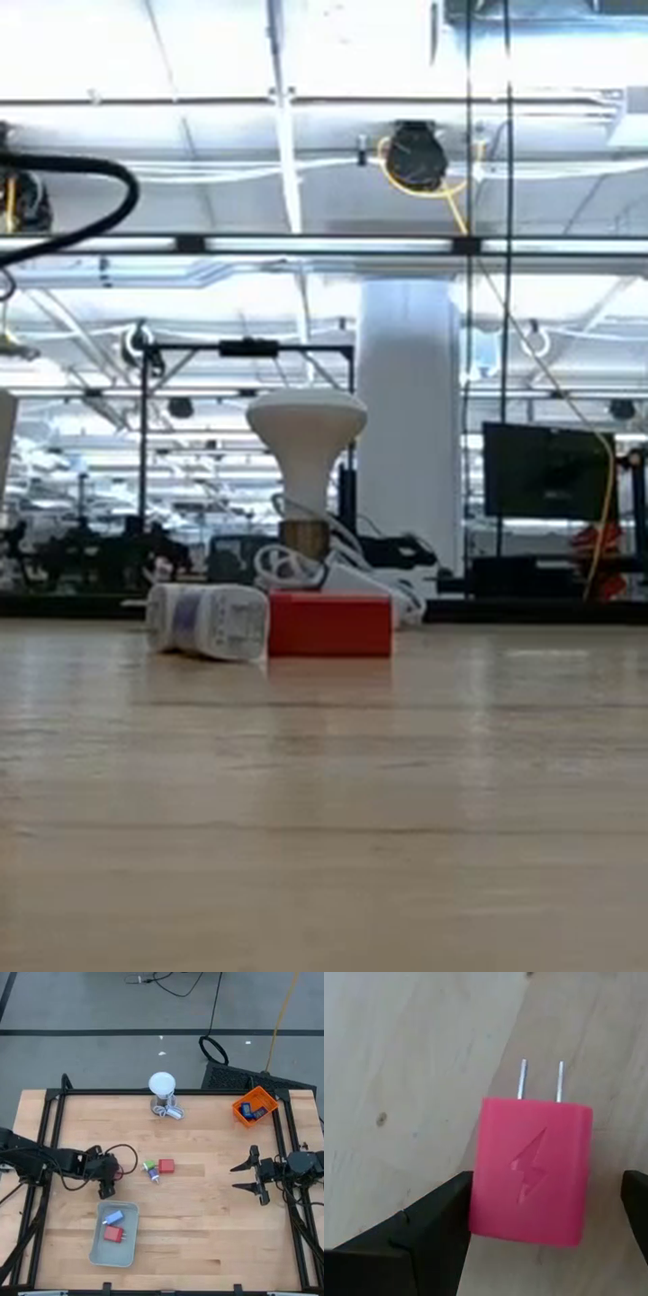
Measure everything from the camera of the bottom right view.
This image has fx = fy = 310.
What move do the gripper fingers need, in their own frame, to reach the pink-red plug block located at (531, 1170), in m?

left by 0.007, up by 0.017, back by 0.024

